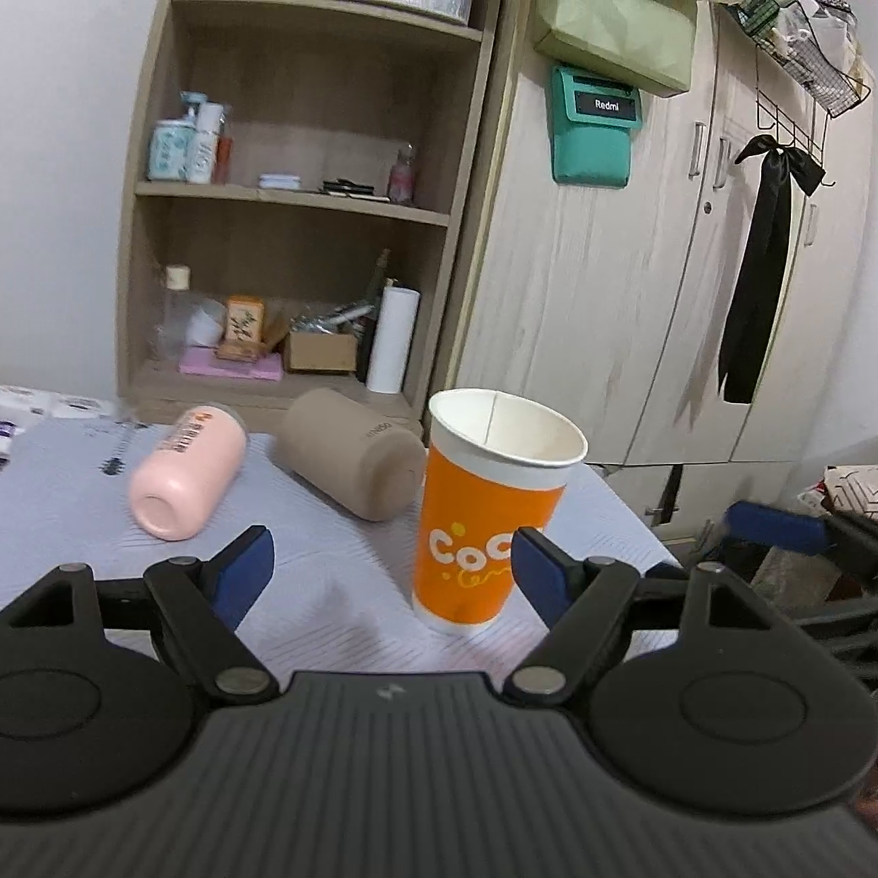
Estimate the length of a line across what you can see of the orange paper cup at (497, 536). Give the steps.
Actual span ≈ 14.0 cm
Endpoints: (490, 623), (511, 395)
Span in the image = √((511 - 490)² + (623 - 395)²) = 229 px
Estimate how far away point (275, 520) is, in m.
0.363
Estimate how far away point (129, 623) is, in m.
0.084
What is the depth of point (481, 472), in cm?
23.5
